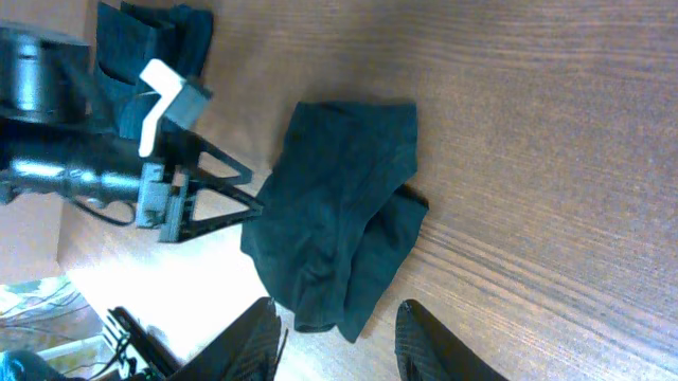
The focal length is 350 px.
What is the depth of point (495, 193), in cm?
26.8
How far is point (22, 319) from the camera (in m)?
1.920
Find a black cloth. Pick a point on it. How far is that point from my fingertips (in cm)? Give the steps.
Where the fingertips would meet: at (335, 315), depth ≈ 9.5 cm
Black cloth: at (328, 242), depth ≈ 32.3 cm
Ahead = object depth − fingertip depth = 32.3 − 9.5 = 22.8 cm
Right of the fingertips ≈ -0.6 cm
Down from the fingertips ≈ 1.5 cm
Straight-line distance = √(ahead² + right² + down²) = √(22.8² + (-0.6)² + 1.5²) = 22.9 cm
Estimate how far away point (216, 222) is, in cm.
29.8
